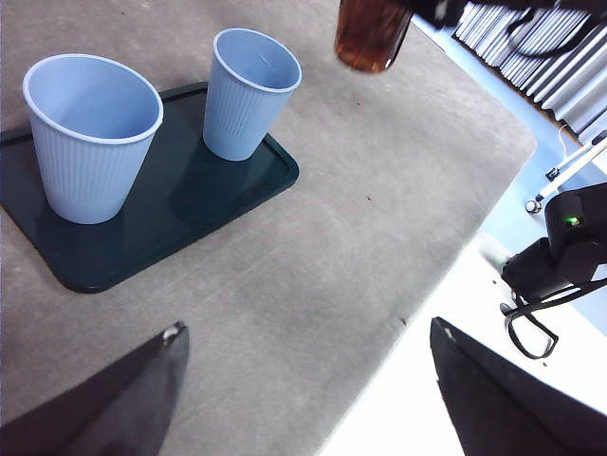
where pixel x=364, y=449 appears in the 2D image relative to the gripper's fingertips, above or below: below
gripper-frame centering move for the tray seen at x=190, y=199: 11 centimetres left, then 5 centimetres down
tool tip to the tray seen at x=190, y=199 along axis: 29 centimetres
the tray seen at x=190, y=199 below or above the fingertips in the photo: above
